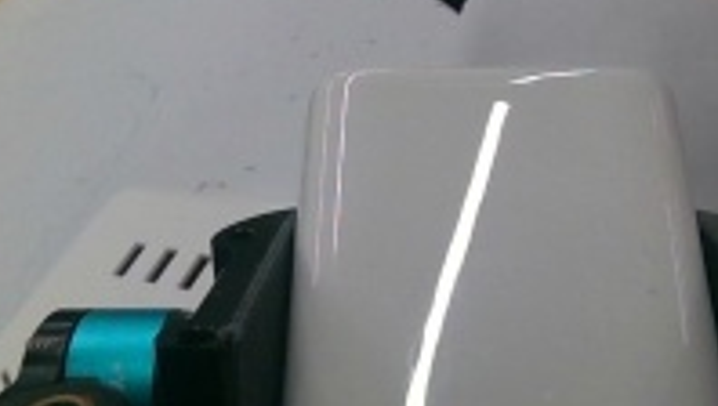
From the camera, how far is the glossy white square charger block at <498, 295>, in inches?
~3.4 inches.

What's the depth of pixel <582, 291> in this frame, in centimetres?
~8.5 centimetres.

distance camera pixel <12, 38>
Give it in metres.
~0.497 metres.

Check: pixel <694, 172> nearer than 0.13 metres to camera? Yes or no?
No.

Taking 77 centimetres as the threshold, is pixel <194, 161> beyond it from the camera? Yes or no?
No.

